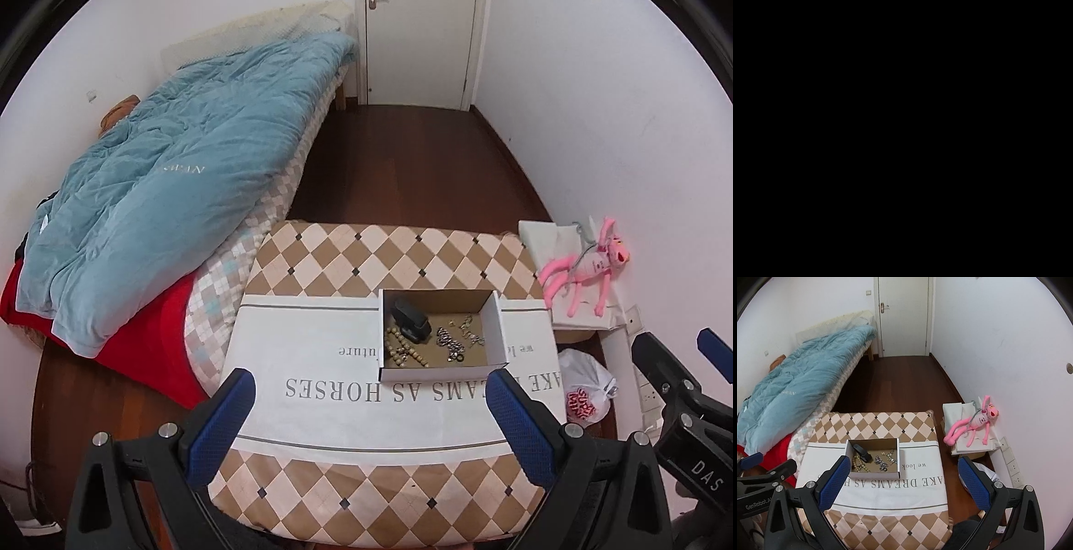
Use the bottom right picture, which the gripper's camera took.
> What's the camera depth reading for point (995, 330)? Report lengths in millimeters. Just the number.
543
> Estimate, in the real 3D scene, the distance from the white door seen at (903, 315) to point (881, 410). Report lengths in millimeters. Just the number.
1677
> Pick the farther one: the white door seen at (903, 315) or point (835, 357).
white door seen at (903, 315)
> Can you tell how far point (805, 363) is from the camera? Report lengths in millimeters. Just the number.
937
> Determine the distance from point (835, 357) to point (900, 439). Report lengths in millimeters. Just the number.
773
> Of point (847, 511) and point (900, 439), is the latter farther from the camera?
Yes
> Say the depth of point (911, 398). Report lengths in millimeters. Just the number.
1381
